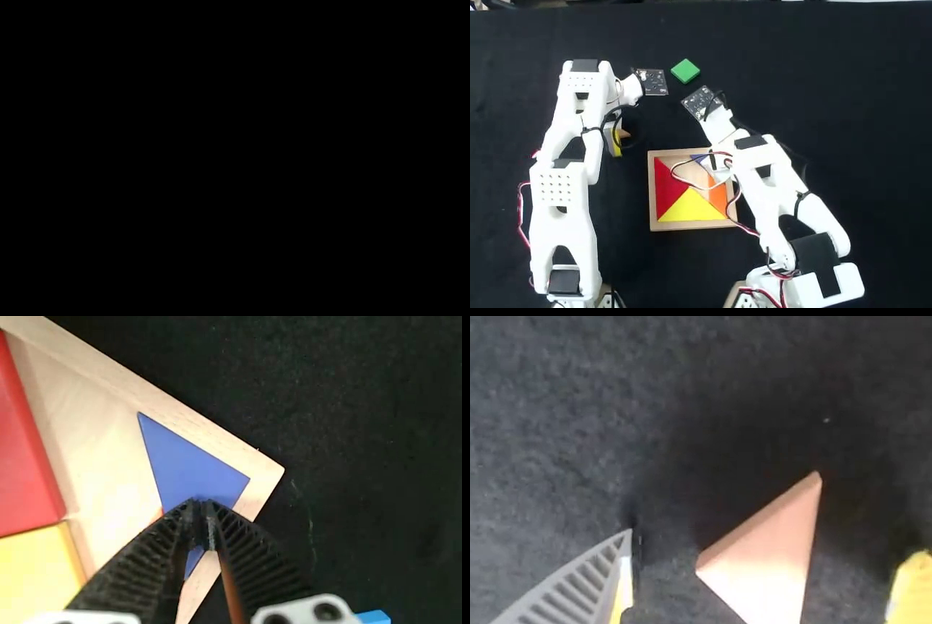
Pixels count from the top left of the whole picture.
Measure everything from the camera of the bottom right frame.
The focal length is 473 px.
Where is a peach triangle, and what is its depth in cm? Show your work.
Location: (764, 560)
Opposite edges: (702, 552), (808, 569)
Size in the image = sqrt((808 - 702)**2 + (569 - 552)**2) = 107 px
Real size ~ 2.5 cm
Distance from the camera = focal length * real size / size in the image = 473 * 2.5 / 107 = 11.1 cm
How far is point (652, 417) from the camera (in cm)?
10.3
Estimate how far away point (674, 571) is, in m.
0.118
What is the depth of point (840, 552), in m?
0.109
